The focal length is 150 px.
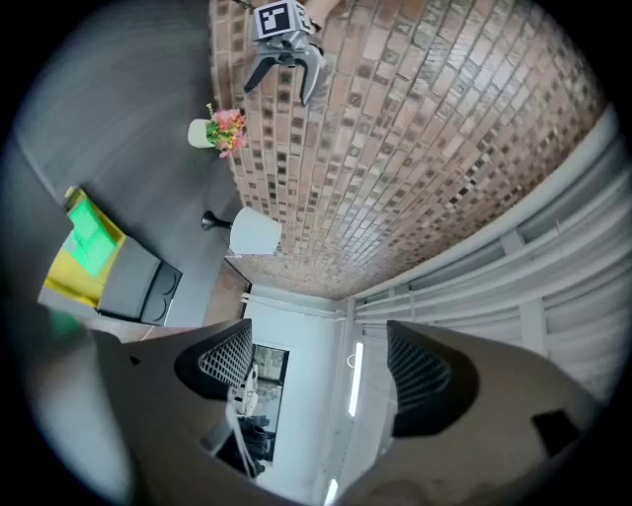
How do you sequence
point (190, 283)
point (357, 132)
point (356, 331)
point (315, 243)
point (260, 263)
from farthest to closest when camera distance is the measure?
1. point (356, 331)
2. point (260, 263)
3. point (315, 243)
4. point (190, 283)
5. point (357, 132)

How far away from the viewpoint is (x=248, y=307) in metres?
3.295

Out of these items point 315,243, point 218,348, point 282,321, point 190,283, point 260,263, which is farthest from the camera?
point 282,321

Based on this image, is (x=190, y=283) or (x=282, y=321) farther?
(x=282, y=321)

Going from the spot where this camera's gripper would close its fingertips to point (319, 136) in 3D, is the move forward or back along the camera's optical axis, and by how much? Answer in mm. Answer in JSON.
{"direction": "forward", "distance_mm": 399}

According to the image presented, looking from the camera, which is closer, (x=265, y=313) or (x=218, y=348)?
(x=218, y=348)

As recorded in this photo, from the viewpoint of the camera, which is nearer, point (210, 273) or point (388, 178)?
point (388, 178)

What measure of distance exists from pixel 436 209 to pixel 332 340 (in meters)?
3.558

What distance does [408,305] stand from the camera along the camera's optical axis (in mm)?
1499

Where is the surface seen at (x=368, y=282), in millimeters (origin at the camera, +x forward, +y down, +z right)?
(2030, 444, 726)

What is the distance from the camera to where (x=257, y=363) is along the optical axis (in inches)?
114.11

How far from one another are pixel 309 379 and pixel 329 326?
1.382 meters

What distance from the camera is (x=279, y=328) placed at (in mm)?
3230

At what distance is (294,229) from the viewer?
1131mm

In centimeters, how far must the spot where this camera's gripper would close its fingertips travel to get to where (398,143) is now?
67.8

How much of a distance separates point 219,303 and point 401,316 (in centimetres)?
282.3

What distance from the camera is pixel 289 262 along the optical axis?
178.6 centimetres

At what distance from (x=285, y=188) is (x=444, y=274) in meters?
2.012

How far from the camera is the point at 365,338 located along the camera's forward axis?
2.965 meters

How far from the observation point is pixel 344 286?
93.47 inches

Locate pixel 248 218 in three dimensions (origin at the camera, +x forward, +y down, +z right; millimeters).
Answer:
(566, -131, -284)

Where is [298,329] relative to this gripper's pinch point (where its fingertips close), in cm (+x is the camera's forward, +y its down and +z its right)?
(317.7, 182.2, -45.1)

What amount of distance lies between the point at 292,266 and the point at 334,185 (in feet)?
4.435

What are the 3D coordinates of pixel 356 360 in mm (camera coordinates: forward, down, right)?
(1961, 1695, 605)

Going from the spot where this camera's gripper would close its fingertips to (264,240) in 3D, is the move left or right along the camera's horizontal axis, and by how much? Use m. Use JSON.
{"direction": "left", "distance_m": 0.218}

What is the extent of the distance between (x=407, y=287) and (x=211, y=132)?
2679mm

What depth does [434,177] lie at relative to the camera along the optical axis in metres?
0.545
